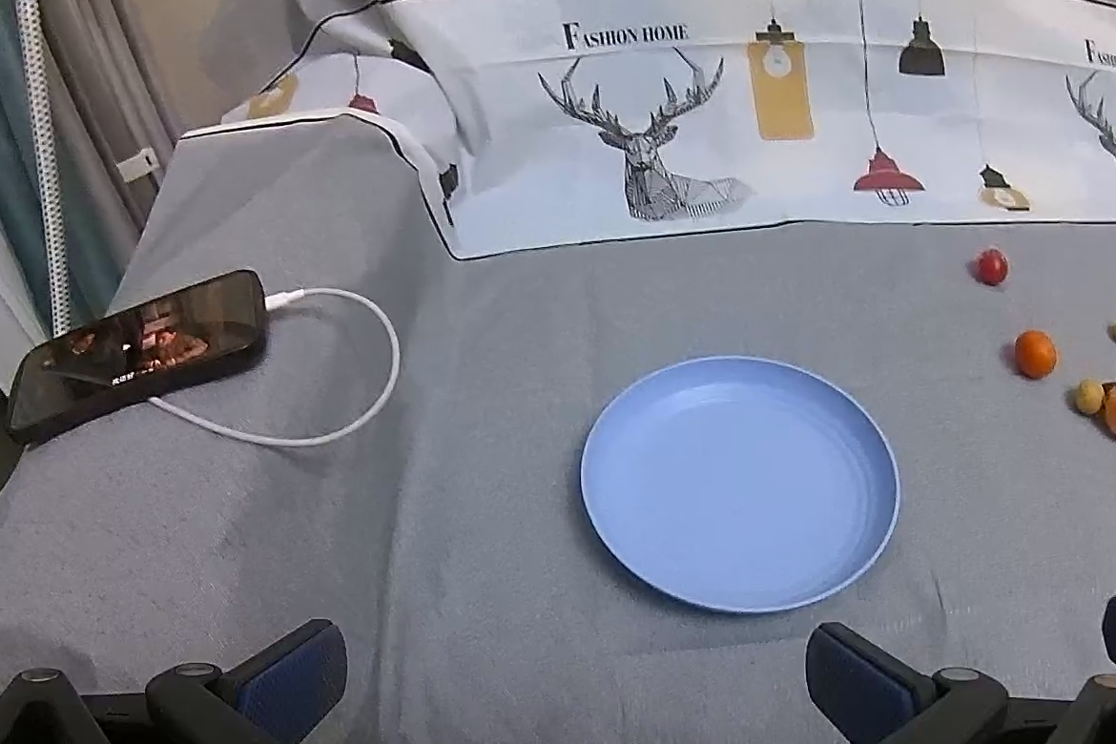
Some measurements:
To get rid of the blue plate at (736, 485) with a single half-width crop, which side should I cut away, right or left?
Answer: right
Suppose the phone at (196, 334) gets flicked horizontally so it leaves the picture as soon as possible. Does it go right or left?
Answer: left
